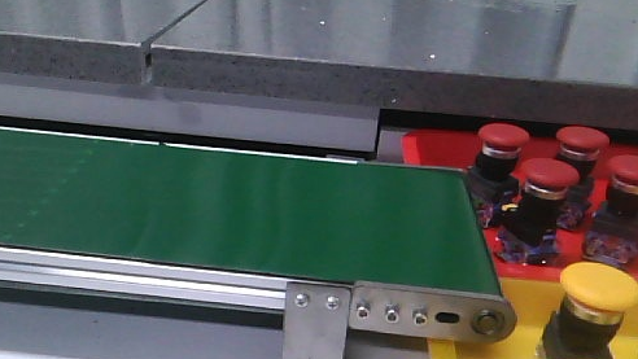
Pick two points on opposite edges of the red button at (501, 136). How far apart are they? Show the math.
Real size ≈ 3.6 cm
Endpoints: (479, 136), (528, 136)
Size in pixels = 528 - 479 = 49 px
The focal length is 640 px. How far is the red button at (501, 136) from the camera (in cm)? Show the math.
Distance = focal length × real size / size in pixels = 640 × 3.6 / 49 = 47.0 cm
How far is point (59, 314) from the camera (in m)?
0.400
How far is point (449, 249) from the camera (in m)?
0.353
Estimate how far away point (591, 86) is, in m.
0.559
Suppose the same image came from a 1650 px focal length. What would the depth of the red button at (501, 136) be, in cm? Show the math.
Distance = focal length × real size / size in pixels = 1650 × 3.6 / 49 = 121.2 cm
